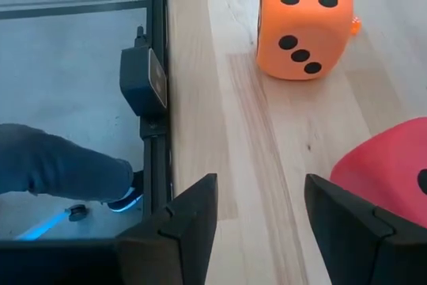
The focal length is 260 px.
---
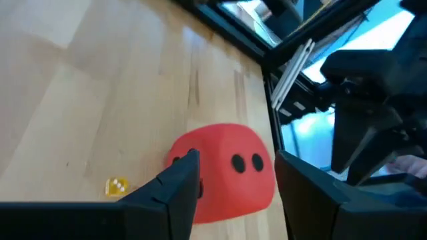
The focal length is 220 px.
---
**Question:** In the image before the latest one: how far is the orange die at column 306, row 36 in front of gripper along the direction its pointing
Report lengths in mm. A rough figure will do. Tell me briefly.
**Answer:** Looks like 144 millimeters.

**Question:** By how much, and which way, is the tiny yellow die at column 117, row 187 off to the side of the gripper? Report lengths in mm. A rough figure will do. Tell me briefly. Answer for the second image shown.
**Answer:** Probably 92 millimeters to the left.

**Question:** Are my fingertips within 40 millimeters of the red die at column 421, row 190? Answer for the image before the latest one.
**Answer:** nope

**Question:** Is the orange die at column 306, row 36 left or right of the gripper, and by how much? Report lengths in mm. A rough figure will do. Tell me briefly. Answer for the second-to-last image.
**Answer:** Just about 46 millimeters to the right.

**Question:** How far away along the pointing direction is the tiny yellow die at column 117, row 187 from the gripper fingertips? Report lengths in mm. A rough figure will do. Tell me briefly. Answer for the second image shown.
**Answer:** 53 millimeters more.

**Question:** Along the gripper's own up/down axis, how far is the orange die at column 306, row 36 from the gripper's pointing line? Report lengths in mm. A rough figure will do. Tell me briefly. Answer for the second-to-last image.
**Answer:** Nudge it 62 millimeters up.

